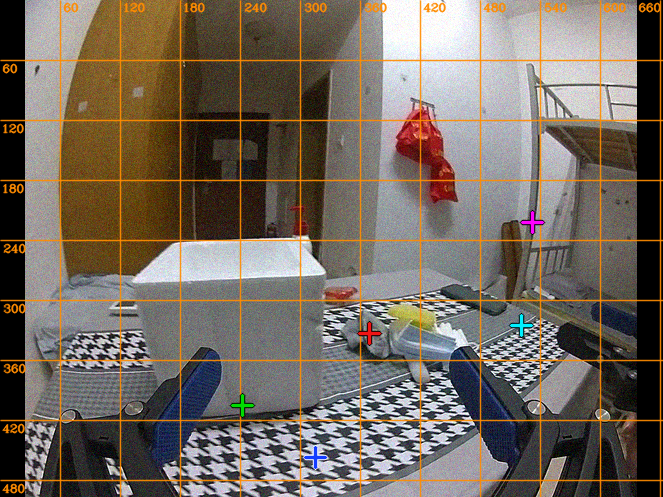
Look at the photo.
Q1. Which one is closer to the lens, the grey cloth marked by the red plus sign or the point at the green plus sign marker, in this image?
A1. the point at the green plus sign marker

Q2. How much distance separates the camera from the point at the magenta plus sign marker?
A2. about 1.232m

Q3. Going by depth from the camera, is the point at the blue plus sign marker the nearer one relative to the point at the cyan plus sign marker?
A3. yes

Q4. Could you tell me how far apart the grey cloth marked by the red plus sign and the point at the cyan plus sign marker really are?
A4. about 0.346m

